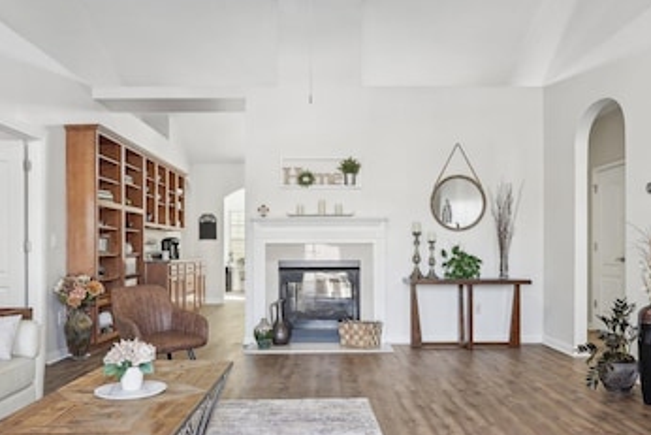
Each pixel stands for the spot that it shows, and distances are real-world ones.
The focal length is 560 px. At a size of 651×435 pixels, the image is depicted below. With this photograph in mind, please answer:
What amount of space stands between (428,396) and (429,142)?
3.09 metres

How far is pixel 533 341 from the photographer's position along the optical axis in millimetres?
6078

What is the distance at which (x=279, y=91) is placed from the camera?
20.7 ft

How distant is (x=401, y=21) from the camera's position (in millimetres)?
6516

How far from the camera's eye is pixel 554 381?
448 cm

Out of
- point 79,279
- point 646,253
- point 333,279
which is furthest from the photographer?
point 333,279

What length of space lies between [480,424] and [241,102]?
4357 mm

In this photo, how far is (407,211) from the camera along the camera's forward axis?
6.22 metres

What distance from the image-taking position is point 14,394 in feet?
10.7

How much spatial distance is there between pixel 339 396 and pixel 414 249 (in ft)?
7.92

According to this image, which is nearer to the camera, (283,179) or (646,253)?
(646,253)

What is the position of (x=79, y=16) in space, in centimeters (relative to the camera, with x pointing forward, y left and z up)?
(620, 266, 218)

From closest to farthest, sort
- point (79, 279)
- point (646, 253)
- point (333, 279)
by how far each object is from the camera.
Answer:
point (646, 253), point (79, 279), point (333, 279)

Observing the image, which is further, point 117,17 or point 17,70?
point 117,17

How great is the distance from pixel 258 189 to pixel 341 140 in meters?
1.07

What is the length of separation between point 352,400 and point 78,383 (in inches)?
75.1

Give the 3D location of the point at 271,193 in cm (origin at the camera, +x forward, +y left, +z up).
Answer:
(627, 59, 27)

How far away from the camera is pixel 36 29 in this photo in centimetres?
527

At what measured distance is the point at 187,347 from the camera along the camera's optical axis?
4.56 metres

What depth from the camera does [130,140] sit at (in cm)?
729

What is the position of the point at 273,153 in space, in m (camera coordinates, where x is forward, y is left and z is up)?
(6.27, 0.57, 0.71)

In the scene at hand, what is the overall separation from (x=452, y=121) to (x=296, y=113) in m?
1.74

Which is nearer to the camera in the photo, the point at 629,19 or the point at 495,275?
the point at 629,19
